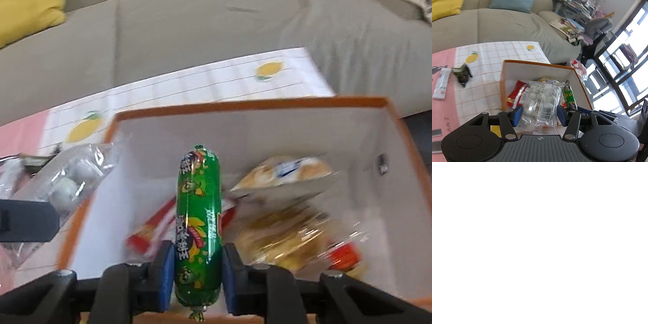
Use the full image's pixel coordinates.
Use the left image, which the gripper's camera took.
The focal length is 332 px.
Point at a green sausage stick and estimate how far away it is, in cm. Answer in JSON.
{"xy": [197, 224], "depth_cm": 13.8}
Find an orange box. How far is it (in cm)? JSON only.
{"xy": [425, 184], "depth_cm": 22.6}
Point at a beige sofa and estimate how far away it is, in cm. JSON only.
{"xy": [204, 20], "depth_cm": 70.8}
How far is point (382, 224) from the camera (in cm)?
32.5
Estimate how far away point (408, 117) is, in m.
0.82
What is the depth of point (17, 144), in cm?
54.6
